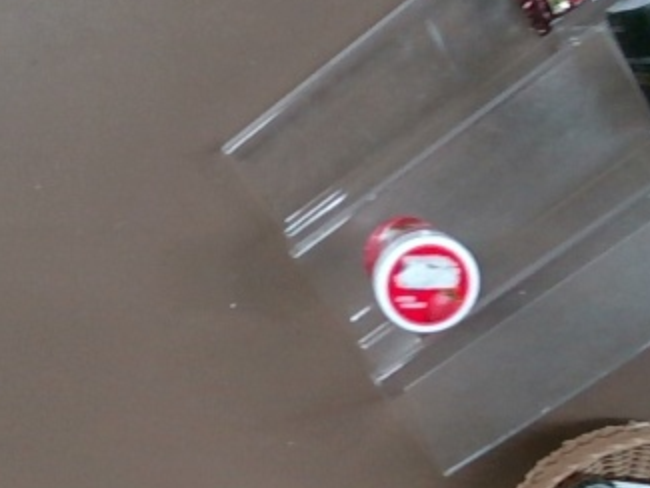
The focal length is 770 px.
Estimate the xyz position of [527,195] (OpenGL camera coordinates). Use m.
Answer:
(0.126, 0.030, -0.514)

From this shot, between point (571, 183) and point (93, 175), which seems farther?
point (93, 175)

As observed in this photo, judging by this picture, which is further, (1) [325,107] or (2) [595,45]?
(1) [325,107]

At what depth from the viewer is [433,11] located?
570mm

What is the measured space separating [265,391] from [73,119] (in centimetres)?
25.9

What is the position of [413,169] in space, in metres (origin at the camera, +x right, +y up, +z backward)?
(0.054, 0.046, -0.501)

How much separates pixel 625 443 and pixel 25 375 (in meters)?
0.465

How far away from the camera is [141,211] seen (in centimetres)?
58.2

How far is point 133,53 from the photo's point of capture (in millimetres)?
561

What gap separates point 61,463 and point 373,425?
26.2 cm

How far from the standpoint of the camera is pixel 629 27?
18.15 inches

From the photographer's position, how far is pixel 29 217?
57.7cm

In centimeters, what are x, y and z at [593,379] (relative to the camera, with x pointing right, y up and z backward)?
(15.5, -8.0, -46.8)

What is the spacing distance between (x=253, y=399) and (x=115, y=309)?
0.132 metres

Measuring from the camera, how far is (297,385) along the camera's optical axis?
0.614m

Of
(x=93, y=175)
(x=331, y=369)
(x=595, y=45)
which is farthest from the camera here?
(x=331, y=369)

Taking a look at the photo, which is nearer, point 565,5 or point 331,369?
point 565,5

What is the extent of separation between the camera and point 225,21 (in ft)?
1.846

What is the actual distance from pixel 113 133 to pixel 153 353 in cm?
17.5

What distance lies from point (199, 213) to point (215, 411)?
162 millimetres

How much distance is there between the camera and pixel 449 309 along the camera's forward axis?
1.408 feet

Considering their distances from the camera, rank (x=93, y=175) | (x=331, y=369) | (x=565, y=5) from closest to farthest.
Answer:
(x=565, y=5), (x=93, y=175), (x=331, y=369)

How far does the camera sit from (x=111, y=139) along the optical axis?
0.571 metres
